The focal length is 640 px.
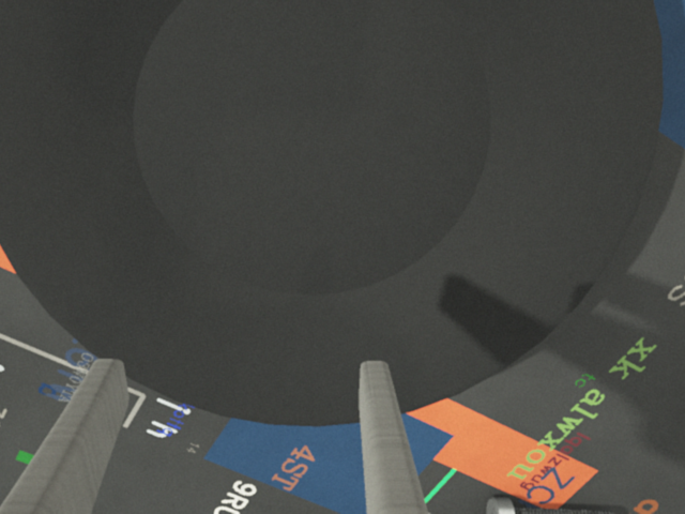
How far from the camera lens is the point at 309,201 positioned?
21.2cm

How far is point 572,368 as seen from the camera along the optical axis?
256 mm

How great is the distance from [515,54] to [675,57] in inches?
2.08

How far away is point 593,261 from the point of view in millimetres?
206

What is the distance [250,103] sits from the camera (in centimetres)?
19.6

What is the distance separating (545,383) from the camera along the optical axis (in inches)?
10.18

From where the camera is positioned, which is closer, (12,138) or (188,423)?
(12,138)

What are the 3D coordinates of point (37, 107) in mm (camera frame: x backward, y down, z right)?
(-181, -43, -87)

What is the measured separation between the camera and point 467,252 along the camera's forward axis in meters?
0.22

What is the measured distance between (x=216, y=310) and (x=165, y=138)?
0.06 m

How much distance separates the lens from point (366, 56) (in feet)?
0.63

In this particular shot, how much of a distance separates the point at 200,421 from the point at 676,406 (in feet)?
0.64

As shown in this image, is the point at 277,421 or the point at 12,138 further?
the point at 277,421

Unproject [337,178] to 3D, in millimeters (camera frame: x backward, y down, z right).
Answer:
(-209, -25, -2)

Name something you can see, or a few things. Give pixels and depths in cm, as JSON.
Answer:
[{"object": "plate", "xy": [308, 182], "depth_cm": 20.9}]

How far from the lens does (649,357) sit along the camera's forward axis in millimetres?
255

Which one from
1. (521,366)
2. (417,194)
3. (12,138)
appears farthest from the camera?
(521,366)

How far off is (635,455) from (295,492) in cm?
14.6
